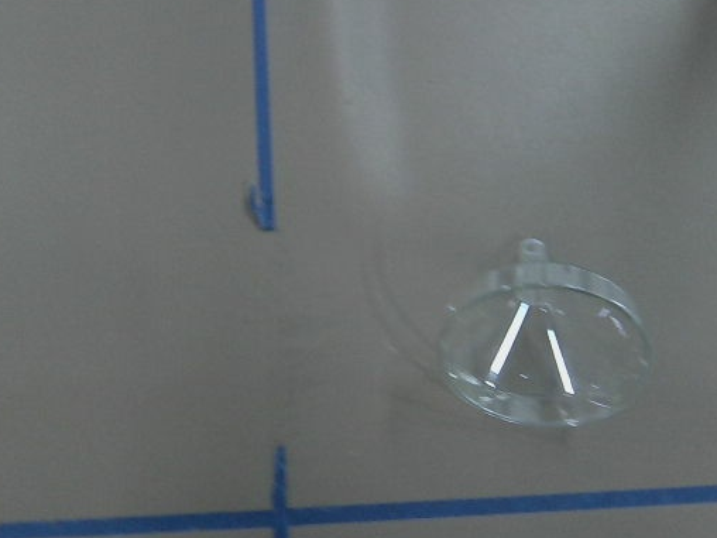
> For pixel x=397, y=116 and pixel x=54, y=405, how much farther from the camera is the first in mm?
77 mm
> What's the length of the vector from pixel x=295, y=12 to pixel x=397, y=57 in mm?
81 mm
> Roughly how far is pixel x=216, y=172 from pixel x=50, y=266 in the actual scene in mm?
119 mm
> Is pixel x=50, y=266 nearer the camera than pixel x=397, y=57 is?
yes
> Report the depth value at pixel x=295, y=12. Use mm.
475 mm
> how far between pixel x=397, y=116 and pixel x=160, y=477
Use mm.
280 mm
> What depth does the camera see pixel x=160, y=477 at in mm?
375 mm
